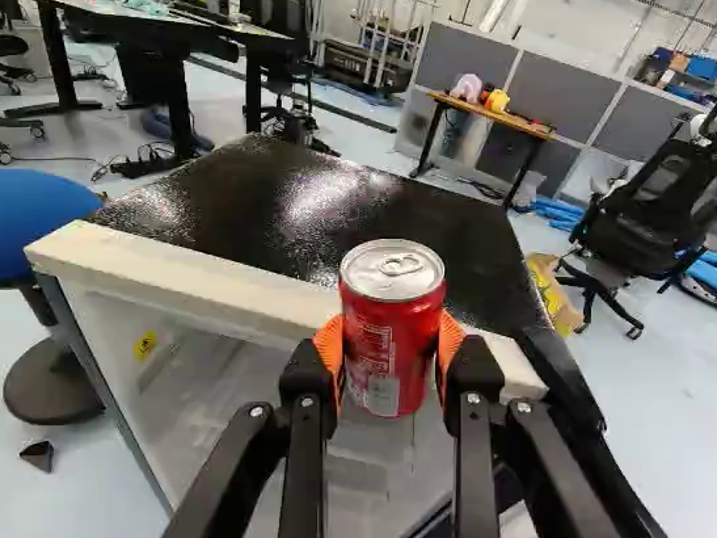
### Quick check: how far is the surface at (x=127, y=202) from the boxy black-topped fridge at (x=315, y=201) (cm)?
around 19.2 cm

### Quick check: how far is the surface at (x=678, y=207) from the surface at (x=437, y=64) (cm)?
around 225.2 cm

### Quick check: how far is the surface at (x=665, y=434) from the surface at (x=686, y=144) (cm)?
around 123.9 cm

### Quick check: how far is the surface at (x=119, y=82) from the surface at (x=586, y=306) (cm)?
around 434.6 cm

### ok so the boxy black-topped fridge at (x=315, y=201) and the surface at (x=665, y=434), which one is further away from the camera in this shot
the surface at (x=665, y=434)

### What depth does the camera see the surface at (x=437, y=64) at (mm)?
around 2739 mm

